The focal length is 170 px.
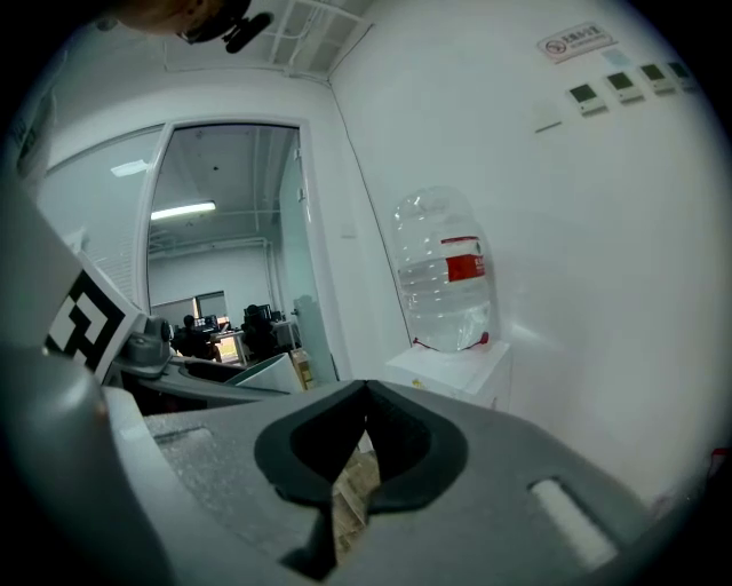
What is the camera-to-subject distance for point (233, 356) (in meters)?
3.17

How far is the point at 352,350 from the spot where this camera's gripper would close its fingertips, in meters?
0.91

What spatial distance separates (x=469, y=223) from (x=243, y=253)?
4.49m

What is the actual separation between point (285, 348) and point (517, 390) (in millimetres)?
4023

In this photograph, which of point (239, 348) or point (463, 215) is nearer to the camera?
point (463, 215)

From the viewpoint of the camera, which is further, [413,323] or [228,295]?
[228,295]

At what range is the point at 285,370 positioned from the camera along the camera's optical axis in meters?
0.13

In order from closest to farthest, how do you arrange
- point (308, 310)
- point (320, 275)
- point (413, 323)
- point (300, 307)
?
point (413, 323) → point (320, 275) → point (308, 310) → point (300, 307)

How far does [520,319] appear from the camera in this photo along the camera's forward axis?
1.370 ft

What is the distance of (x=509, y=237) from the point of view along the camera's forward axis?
41.3 cm

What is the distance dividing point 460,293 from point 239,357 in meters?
4.47

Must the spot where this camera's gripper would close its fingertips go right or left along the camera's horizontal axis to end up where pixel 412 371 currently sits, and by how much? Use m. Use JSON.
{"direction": "right", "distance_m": 0.129}

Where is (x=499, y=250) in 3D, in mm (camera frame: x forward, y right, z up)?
(446, 403, 129)

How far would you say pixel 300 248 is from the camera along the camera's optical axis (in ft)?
3.66

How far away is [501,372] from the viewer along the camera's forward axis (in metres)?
0.38

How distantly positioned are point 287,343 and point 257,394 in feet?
13.33

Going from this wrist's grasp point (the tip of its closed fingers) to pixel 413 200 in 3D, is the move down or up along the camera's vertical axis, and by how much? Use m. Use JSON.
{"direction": "up", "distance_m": 0.294}

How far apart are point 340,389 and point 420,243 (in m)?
0.40

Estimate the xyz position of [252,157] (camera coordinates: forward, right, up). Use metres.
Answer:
(1.994, -1.811, 2.116)

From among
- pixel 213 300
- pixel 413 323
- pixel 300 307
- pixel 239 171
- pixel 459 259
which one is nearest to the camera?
pixel 459 259

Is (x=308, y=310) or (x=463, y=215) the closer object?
(x=463, y=215)

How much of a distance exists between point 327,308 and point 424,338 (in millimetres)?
594

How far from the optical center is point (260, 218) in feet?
10.22

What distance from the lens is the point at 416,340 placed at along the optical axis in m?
0.53

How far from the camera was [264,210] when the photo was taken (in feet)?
9.71

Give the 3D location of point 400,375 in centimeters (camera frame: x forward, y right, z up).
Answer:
(48.4, 10.0, -25.2)

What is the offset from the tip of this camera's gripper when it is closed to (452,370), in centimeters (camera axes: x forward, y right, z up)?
(27.9, 21.9, -14.3)
